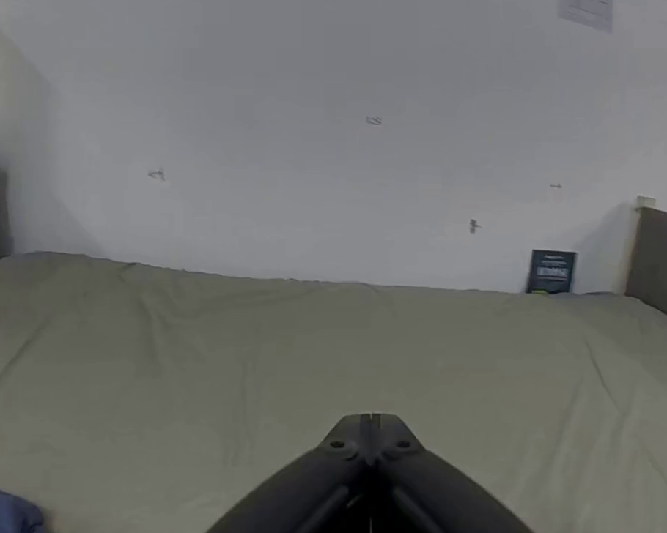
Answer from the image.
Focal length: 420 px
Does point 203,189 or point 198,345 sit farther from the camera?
point 203,189
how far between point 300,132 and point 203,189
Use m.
0.339
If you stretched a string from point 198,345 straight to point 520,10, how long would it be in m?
1.283
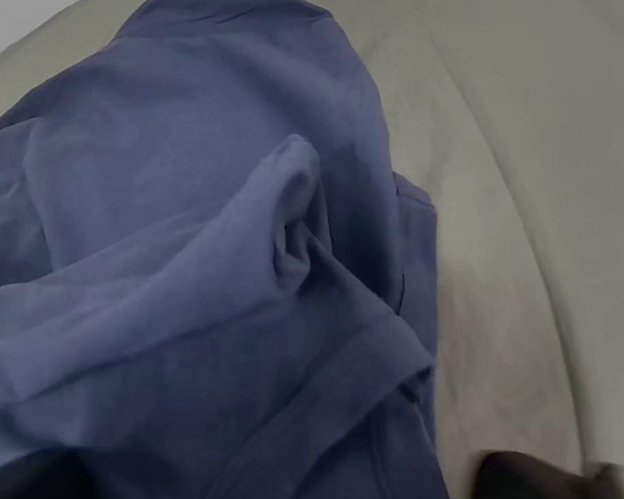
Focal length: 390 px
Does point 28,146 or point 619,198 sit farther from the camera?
point 28,146
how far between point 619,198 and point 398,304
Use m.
0.122
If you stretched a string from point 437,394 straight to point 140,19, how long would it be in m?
0.350
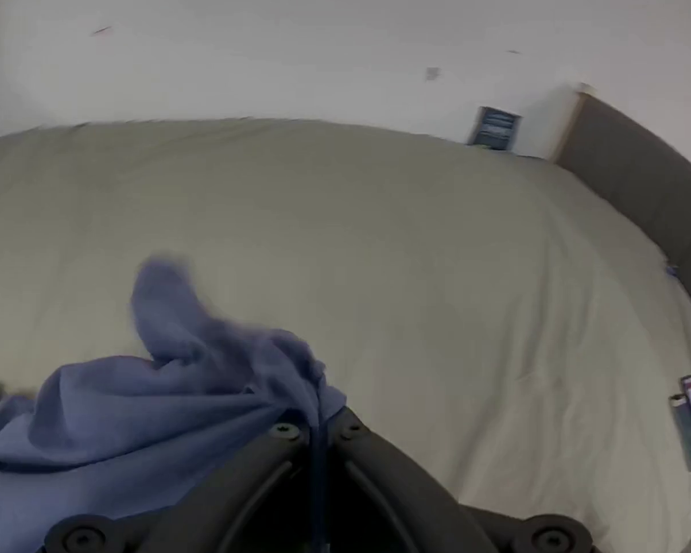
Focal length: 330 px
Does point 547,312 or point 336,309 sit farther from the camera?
point 547,312
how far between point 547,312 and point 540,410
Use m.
0.180
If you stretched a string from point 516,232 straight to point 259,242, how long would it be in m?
0.490
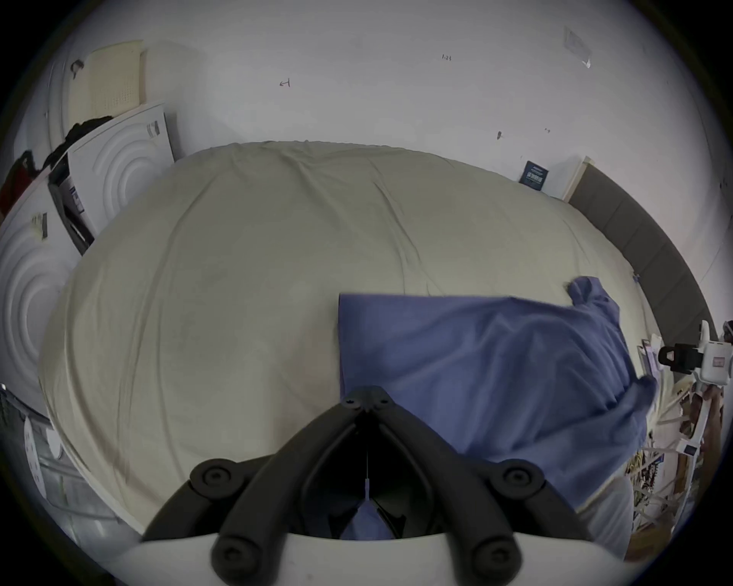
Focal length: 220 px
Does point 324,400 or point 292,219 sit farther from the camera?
point 292,219
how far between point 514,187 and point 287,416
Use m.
1.015
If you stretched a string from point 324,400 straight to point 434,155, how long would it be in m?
0.947
